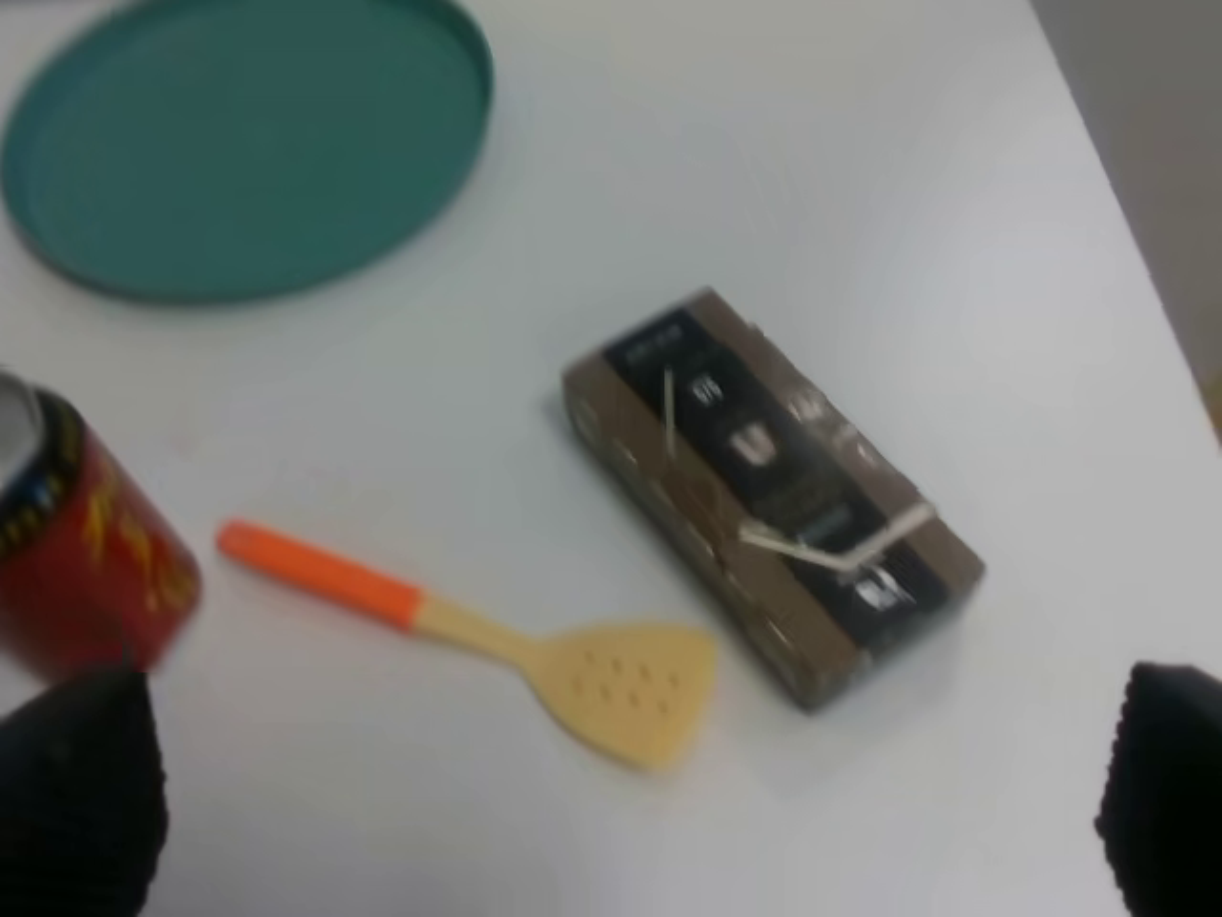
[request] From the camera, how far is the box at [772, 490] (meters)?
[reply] 0.380 m
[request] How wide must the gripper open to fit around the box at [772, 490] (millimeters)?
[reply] 72 mm
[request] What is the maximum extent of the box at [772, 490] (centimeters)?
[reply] 14.3 cm
